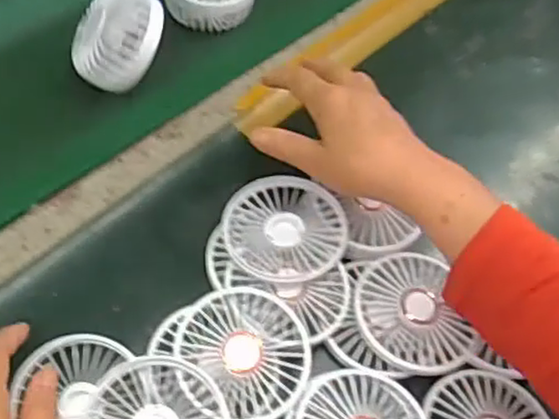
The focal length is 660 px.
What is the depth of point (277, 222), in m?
0.476
